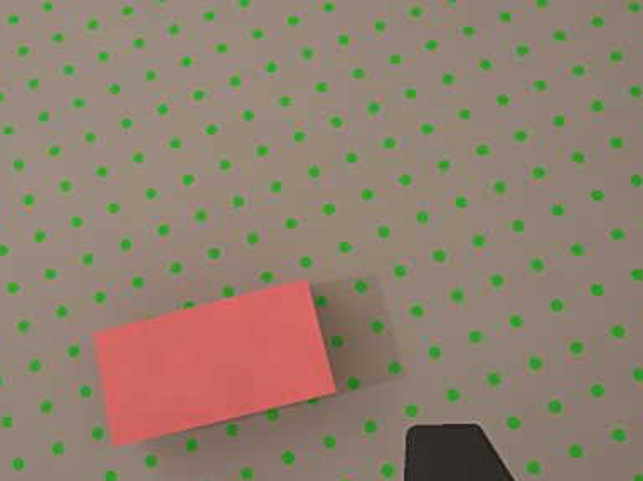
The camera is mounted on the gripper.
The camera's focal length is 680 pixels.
Along the viewing direction, how far away is the spot at 39,137? Reply in plain English.
Answer:
Roughly 322 millimetres.
Can you tell how far the spot at 164,192 is from the camera? Reply in plain English.
Answer:
The spot at 164,192 sits about 319 millimetres away.
Length of the straight line joining the spot at 103,407 and the block located at 212,362? Reply in plain English.
Answer:
About 67 millimetres apart.
What's the 3D distance the spot at 164,192 to the spot at 199,229? Reply in plain English.
Answer:
About 25 millimetres.
The block located at 212,362 is how far from the camera? Reply in plain English.
Answer:
276 millimetres from the camera.
